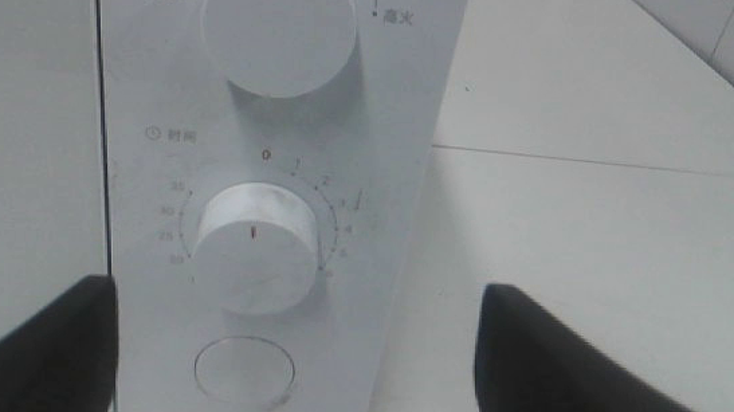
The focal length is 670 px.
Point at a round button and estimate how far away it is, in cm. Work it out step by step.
Location: (244, 368)
Edge pixels: (198, 356), (290, 384)
Size in pixels = √((290 - 198)² + (384 - 356)²) = 96 px
Actual size ≈ 3.6 cm
Distance from the camera = focal length × actual size / size in pixels = 670 × 3.6 / 96 = 25.1 cm
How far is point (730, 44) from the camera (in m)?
0.67
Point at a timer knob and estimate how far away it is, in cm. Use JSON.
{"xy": [258, 244], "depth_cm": 19.1}
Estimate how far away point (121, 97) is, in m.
0.18
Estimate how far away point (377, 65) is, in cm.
18.1
